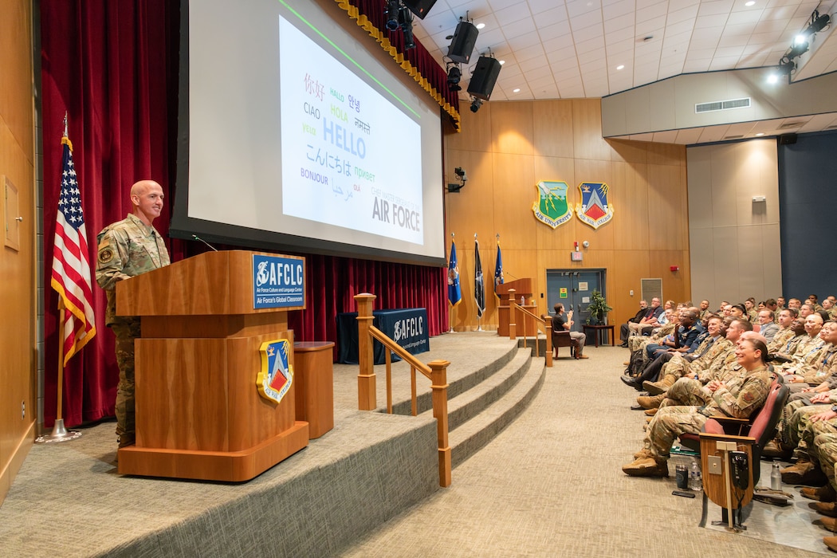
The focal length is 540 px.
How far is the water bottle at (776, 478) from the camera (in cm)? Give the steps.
Opposite edges: (776, 461), (776, 491)
Real size: about 18.4 cm
Apparent size = 491 - 461 = 30 px
Depth = focal length * real size / apparent size = 540 * 18.4 / 30 = 331.2 cm
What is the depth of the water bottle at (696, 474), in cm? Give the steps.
Opposite edges: (694, 458), (695, 490)
Real size: about 21.2 cm
Apparent size = sqrt((695 - 694)^2 + (490 - 458)^2) = 32 px
Depth = focal length * real size / apparent size = 540 * 21.2 / 32 = 357.8 cm
